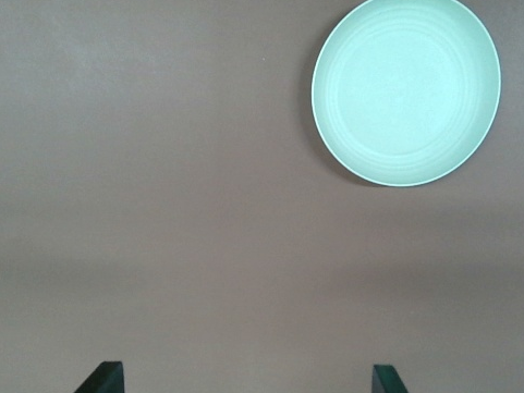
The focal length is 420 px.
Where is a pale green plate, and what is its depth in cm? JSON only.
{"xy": [405, 93], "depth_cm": 51.3}
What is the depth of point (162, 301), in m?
0.587
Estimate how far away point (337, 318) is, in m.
0.592
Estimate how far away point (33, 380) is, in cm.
61.8
